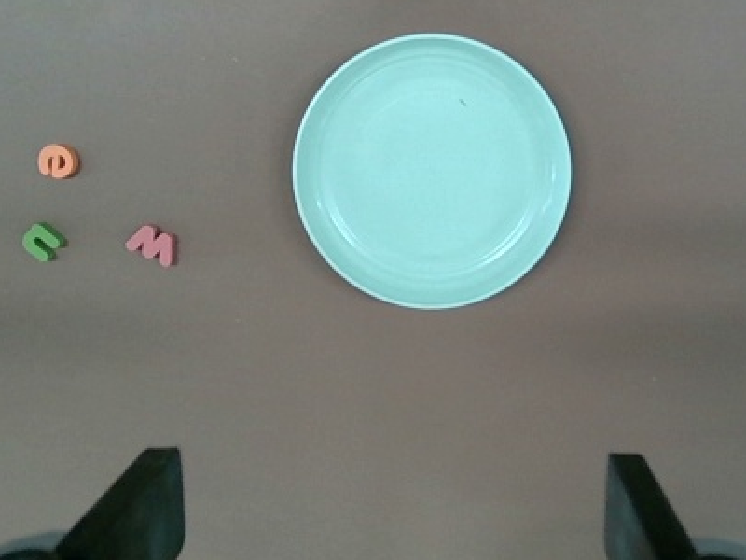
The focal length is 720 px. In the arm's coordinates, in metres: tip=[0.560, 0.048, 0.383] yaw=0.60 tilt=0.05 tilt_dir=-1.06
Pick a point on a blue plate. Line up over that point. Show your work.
Blue plate: pixel (433, 161)
Spot straight below the gripper: (431, 200)
Gap right in the image ≈ 0.002 m
Gap up in the image ≈ 0.029 m
Image right, in the arm's axes = (cos(yaw), sin(yaw)) = (cos(0.60), sin(0.60)) = (0.825, 0.565)
Image up, in the arm's axes = (-sin(yaw), cos(yaw)) = (-0.565, 0.825)
Move = gap right × image right + gap up × image up = 0.002 × (0.825, 0.565) + 0.029 × (-0.565, 0.825) = (-0.015, 0.025) m
New position = tip + move = (0.560, 0.048) + (-0.015, 0.025) = (0.545, 0.073) m
Distance to move = √((-0.015)² + 0.025²) = 0.029 m
Lined up before moving (within 0.02 m)? 0.029 ≥ 0.02, so no
